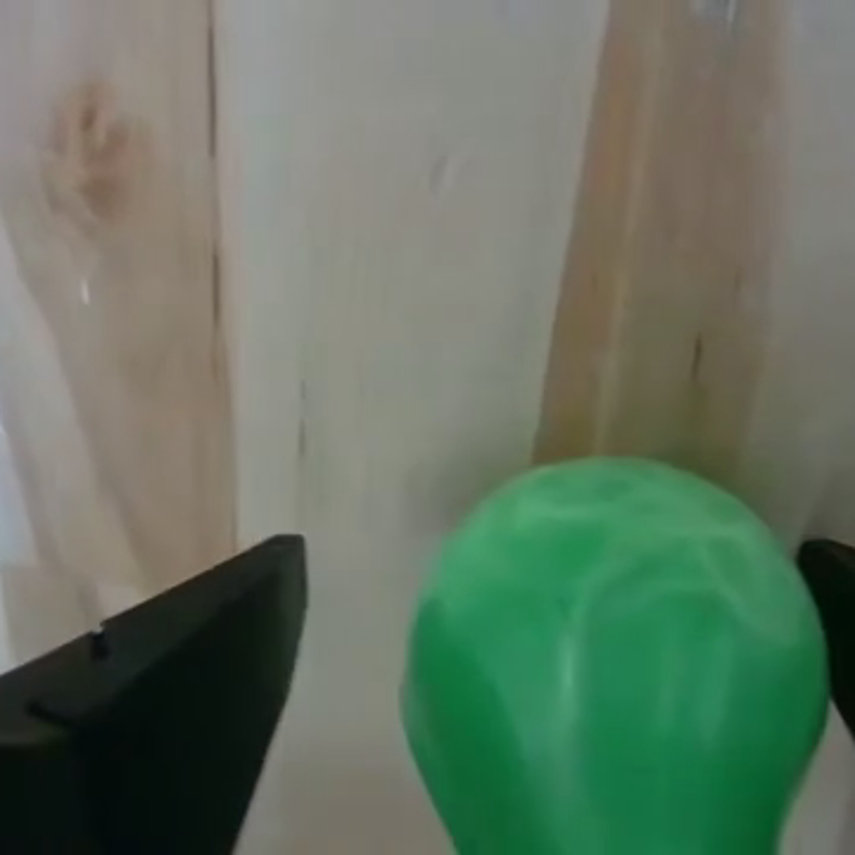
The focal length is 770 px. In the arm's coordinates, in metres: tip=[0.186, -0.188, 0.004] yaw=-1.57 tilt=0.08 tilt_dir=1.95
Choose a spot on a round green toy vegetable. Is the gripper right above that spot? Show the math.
Round green toy vegetable: pixel (618, 666)
Where the gripper would land: (558, 570)
Error right in the image ≈ 0.007 m
Error up in the image ≈ 0.002 m
Image right, in the arm's axes = (cos(yaw), sin(yaw)) = (cos(-1.57), sin(-1.57)) = (0.001, -1.000)
Image up, in the arm's axes = (-sin(yaw), cos(yaw)) = (1.000, 0.001)
Move = error right × image right + error up × image up = 0.007 × (0.001, -1.000) + 0.002 × (1.000, 0.001) = (0.002, -0.007) m
New position = tip + move = (0.186, -0.188) + (0.002, -0.007) = (0.188, -0.195) m
Distance to move = √(0.002² + (-0.007)²) = 0.007 m
Lined up (within 0.02 m)? 0.007 < 0.02, so yes
